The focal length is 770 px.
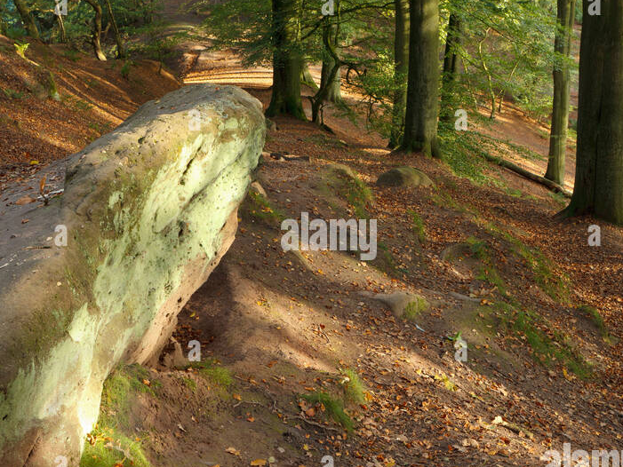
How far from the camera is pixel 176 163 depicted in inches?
283

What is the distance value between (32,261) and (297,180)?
24.4 feet

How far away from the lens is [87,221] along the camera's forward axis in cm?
623

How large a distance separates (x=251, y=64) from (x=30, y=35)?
10915mm

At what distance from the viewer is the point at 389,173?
14.9 metres

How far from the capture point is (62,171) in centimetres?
725

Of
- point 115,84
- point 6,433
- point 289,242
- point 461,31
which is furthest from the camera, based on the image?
point 115,84

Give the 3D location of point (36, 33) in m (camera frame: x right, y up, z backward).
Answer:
(-9.80, 7.12, -28.30)

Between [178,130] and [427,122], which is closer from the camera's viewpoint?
[178,130]

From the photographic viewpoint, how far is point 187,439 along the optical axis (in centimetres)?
674

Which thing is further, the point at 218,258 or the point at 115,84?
the point at 115,84

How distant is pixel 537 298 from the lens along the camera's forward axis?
486 inches

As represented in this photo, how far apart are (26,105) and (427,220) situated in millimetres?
9901

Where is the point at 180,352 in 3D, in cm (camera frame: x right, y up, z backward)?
(-136, -125, -801)

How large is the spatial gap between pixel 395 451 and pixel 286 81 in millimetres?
15925

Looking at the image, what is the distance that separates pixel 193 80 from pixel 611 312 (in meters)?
20.7

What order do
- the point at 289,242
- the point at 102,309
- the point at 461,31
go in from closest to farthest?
the point at 102,309 → the point at 289,242 → the point at 461,31

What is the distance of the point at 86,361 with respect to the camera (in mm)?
5993

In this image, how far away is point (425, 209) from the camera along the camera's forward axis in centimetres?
1419

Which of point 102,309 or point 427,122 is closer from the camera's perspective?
point 102,309

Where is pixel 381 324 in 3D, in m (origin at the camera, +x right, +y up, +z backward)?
(0.92, -1.19, -10.02)

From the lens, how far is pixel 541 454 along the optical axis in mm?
7898

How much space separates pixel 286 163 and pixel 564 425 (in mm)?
7061
